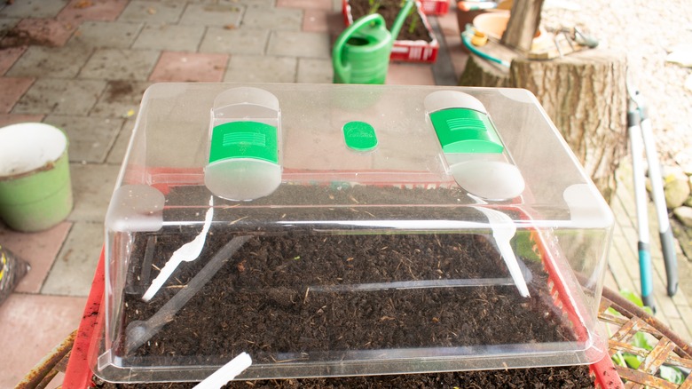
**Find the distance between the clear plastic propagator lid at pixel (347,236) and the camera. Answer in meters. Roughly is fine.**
~0.91 m

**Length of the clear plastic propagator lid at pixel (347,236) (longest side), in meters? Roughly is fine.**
~0.60 m

